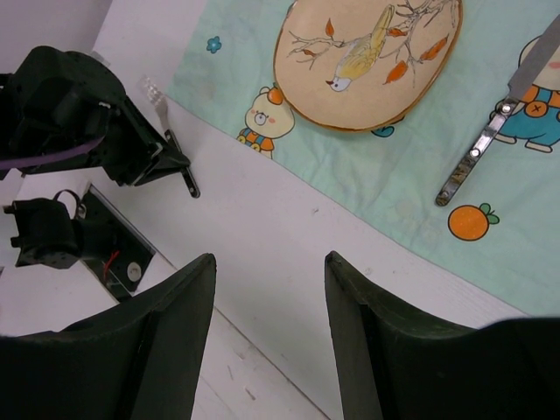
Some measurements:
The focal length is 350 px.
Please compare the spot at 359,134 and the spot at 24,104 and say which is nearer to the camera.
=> spot at 24,104
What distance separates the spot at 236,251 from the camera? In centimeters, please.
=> 44.8
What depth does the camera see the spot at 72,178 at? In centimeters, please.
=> 62.5
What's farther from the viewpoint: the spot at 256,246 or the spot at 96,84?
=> spot at 256,246
